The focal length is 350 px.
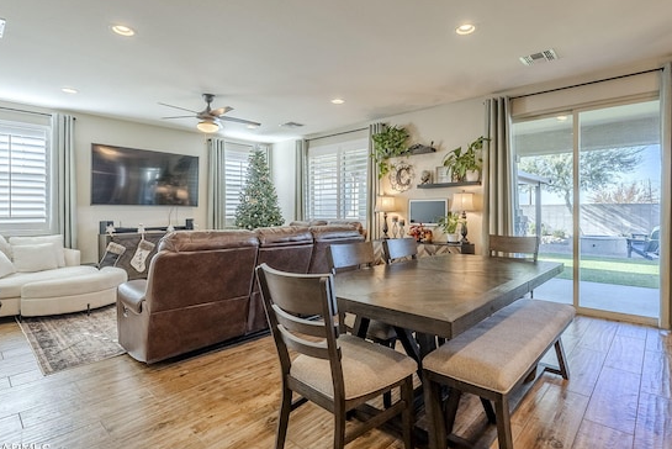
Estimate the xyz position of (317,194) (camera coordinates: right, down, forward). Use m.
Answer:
(-0.35, -0.62, 7.18)

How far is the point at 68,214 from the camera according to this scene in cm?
560

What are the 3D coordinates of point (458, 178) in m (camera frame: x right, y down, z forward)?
(1.73, -0.66, 4.85)

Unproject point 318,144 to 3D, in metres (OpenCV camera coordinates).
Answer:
(-0.33, -1.61, 7.09)

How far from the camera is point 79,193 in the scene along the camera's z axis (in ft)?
19.2

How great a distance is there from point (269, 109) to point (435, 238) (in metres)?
3.21

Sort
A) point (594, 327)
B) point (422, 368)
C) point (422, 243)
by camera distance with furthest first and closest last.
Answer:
point (422, 243) > point (594, 327) > point (422, 368)

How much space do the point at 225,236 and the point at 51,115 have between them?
4.70 meters

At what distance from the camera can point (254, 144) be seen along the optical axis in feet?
25.8

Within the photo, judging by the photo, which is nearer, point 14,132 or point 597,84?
point 597,84

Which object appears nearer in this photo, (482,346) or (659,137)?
(482,346)

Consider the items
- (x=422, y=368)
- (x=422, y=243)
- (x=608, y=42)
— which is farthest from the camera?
(x=422, y=243)

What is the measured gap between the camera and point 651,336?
3230 mm

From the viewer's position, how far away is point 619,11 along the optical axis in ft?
8.20

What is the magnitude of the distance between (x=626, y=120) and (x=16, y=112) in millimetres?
8019

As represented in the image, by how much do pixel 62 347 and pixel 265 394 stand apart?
2.12 metres

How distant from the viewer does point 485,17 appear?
2673mm

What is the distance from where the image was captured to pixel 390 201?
551 centimetres

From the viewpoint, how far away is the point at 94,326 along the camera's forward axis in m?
3.88

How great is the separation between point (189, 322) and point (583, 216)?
430cm

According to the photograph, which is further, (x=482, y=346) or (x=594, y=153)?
(x=594, y=153)

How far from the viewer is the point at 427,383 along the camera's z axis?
1.68m

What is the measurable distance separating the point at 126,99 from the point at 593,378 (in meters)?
6.11
